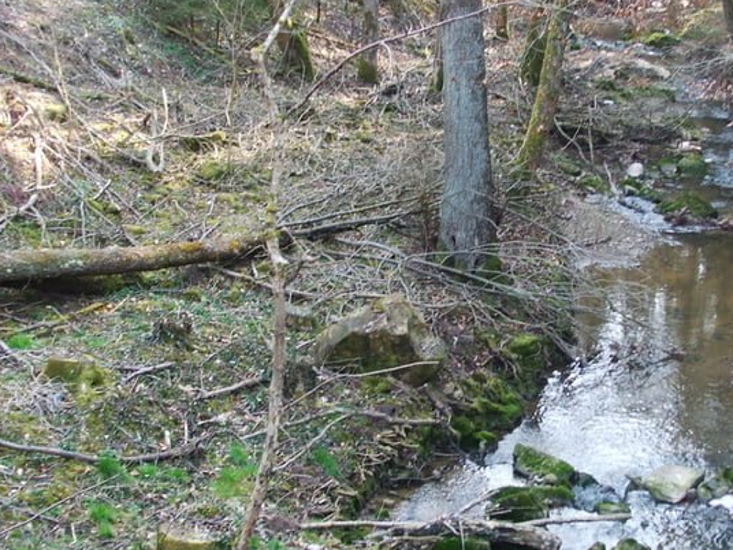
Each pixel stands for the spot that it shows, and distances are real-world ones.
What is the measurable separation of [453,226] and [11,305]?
16.2ft

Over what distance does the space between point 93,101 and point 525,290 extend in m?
7.21

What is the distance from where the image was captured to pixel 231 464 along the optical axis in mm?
7088

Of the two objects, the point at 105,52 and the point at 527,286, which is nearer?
the point at 527,286

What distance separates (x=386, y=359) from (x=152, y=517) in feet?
10.1

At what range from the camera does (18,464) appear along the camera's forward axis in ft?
21.0

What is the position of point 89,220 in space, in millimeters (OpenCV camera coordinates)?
(-3035, -591, 10117)

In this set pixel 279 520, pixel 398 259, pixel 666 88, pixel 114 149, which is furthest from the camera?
pixel 666 88

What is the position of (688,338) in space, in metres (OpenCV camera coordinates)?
(4.49, 0.89, 11.75)

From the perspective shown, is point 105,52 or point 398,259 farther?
point 105,52

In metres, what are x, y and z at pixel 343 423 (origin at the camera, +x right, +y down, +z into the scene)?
(-0.20, 1.37, 8.09)

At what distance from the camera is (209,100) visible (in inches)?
595

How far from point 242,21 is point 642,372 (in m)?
9.54

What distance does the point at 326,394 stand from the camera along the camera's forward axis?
27.5ft

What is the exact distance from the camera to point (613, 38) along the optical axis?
24868 mm

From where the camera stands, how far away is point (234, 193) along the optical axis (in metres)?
11.8

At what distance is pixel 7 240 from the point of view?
9343 mm

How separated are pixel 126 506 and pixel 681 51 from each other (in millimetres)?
17126

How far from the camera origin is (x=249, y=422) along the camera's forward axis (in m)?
7.71

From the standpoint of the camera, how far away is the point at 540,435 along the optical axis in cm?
925

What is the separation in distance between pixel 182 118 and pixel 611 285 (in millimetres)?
7114

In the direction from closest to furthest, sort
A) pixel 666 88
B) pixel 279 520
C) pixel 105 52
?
1. pixel 279 520
2. pixel 105 52
3. pixel 666 88

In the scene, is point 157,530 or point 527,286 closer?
point 157,530
